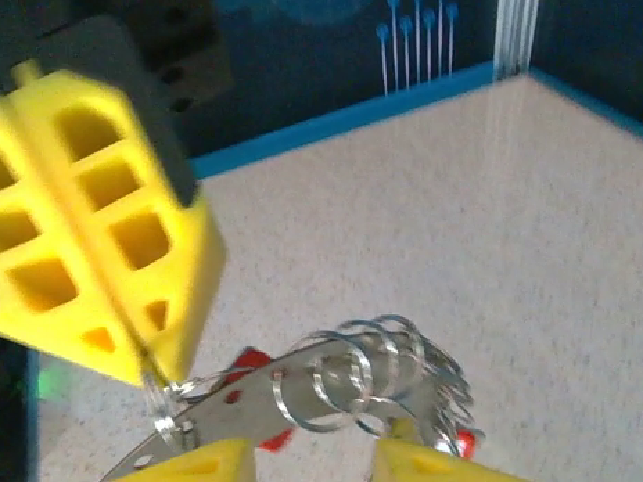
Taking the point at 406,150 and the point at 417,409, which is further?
the point at 406,150

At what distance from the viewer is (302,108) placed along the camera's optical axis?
31.17 inches

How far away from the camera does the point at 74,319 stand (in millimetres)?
101

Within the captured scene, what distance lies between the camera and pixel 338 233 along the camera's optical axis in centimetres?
58.8

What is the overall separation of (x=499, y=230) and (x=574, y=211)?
0.272ft

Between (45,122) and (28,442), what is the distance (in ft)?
1.40

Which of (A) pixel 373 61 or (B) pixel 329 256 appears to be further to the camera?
(A) pixel 373 61

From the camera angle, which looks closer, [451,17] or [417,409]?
[417,409]

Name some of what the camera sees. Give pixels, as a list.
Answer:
- red tag (250,359)
- keyring (255,403)

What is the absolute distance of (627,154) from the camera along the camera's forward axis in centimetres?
63.4

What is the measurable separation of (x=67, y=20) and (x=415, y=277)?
1.478 feet

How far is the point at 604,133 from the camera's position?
672 mm

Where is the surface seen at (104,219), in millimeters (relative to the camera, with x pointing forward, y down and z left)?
(103, -4, 42)

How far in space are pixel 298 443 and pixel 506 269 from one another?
257 millimetres

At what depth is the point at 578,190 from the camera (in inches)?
23.42

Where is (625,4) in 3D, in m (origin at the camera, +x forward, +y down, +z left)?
(0.666, -0.283, -0.364)

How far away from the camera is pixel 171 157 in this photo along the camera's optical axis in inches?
4.17

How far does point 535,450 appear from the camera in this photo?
38.2 centimetres
